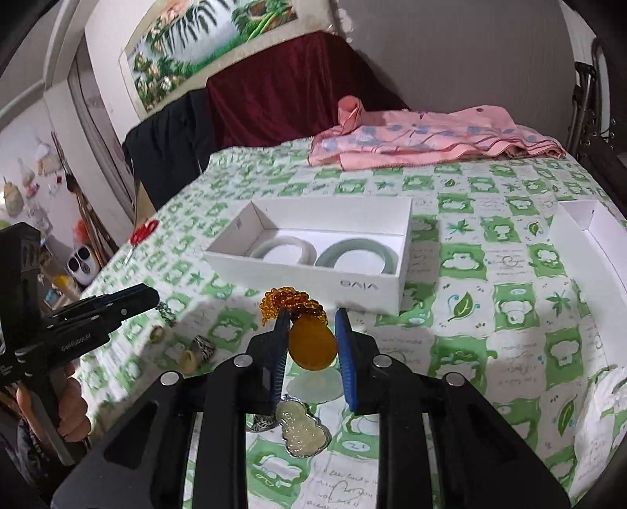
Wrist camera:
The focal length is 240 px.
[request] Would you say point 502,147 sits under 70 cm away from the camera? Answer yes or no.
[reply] yes
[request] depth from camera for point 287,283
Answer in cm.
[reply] It's about 19.2 cm away.
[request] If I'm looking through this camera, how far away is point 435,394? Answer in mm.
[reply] It's roughly 63 mm from the lens.
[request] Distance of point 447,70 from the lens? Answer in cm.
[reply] The camera is 45.0 cm from point 447,70.
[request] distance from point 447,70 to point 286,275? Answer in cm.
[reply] Close to 73.2 cm.
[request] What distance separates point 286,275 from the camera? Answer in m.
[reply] Its depth is about 0.184 m.
